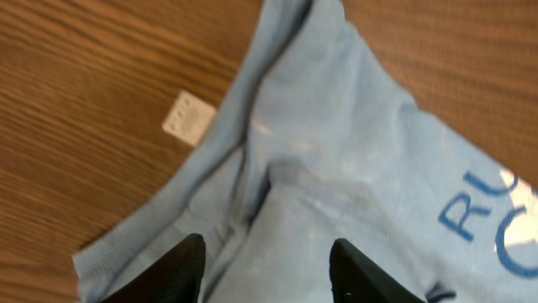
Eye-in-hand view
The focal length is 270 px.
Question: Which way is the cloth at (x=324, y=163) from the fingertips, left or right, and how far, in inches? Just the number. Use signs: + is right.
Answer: 1.3

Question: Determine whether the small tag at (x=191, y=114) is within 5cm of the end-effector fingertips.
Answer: No

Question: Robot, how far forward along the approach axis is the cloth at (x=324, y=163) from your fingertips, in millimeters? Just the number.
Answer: 77

